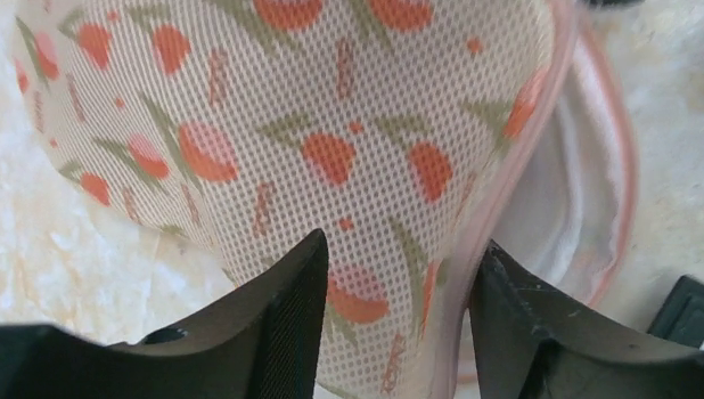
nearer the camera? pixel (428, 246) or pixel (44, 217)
pixel (428, 246)
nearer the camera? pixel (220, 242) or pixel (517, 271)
pixel (517, 271)
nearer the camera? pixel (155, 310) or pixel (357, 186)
pixel (357, 186)
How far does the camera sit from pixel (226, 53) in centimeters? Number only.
19.1
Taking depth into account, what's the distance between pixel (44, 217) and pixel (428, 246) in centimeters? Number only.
28.1
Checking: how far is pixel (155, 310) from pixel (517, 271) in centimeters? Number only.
23.9
